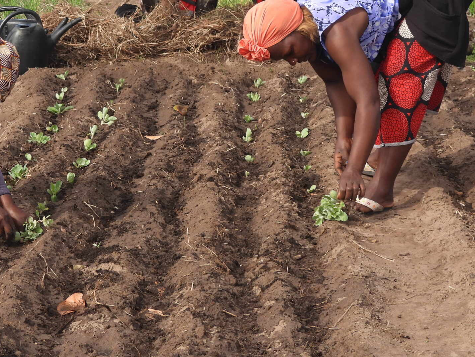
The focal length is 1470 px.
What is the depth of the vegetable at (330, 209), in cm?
510.0
